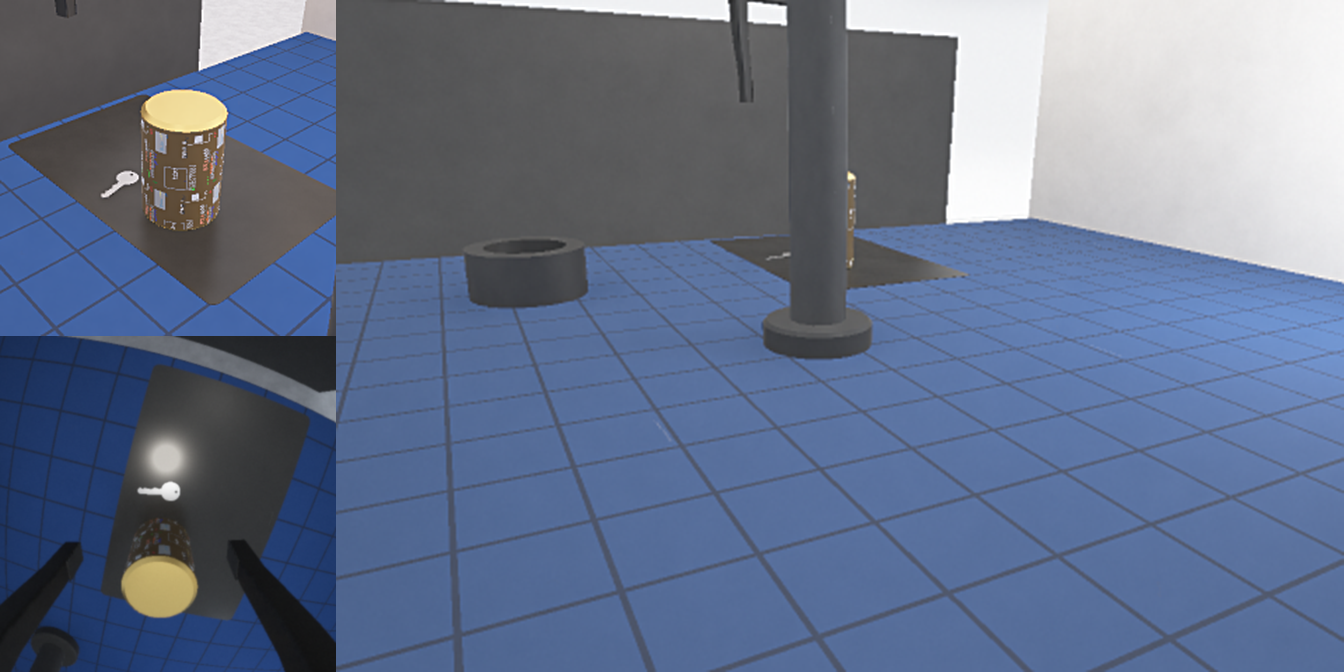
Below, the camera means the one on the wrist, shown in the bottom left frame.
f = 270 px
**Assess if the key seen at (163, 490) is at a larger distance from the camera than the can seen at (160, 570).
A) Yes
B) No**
A)

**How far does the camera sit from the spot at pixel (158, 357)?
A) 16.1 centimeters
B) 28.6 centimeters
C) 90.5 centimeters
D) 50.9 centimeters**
B)

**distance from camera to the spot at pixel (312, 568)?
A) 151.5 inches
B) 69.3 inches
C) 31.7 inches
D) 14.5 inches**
D)

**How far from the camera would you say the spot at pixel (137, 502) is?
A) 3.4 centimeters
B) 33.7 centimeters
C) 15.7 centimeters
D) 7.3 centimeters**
B)

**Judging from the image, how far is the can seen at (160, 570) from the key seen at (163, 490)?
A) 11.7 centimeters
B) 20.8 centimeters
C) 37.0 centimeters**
A)

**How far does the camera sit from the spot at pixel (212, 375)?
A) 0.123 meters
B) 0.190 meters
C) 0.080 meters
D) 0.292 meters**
D)

